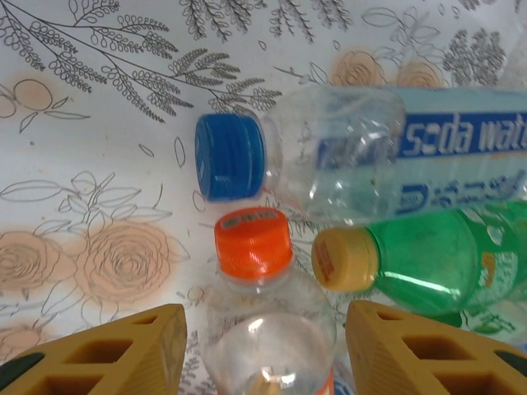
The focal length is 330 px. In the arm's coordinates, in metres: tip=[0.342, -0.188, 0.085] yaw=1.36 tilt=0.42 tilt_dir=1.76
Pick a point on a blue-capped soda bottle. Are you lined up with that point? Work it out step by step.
Blue-capped soda bottle: pixel (354, 156)
Spot straight below the gripper: (235, 270)
Error right in the image ≈ 0.040 m
Error up in the image ≈ 0.041 m
Image right, in the arm's axes = (cos(yaw), sin(yaw)) = (cos(1.36), sin(1.36)) = (0.209, 0.978)
Image up, in the arm's axes = (-sin(yaw), cos(yaw)) = (-0.978, 0.209)
Move = error right × image right + error up × image up = 0.040 × (0.209, 0.978) + 0.041 × (-0.978, 0.209) = (-0.032, 0.048) m
Goal = tip + move = (0.342, -0.188) + (-0.032, 0.048) = (0.310, -0.140) m
Length of the move = √((-0.032)² + 0.048²) = 0.058 m
Lined up (within 0.02 m)? 0.058 ≥ 0.02, so no
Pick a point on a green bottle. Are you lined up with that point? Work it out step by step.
Green bottle: pixel (436, 260)
Spot straight below the gripper: (235, 270)
Error right in the image ≈ 0.095 m
Error up in the image ≈ -0.012 m (as if seen from straight overhead; perspective puts the point's pixel above the landing spot)
Image right, in the arm's axes = (cos(yaw), sin(yaw)) = (cos(1.36), sin(1.36)) = (0.209, 0.978)
Image up, in the arm's axes = (-sin(yaw), cos(yaw)) = (-0.978, 0.209)
Move = error right × image right + error up × image up = 0.095 × (0.209, 0.978) + (-0.012) × (-0.978, 0.209) = (0.032, 0.090) m
Goal = tip + move = (0.342, -0.188) + (0.032, 0.090) = (0.374, -0.098) m
Length of the move = √(0.032² + 0.090²) = 0.096 m
Lined up (within 0.02 m)? 0.096 ≥ 0.02, so no
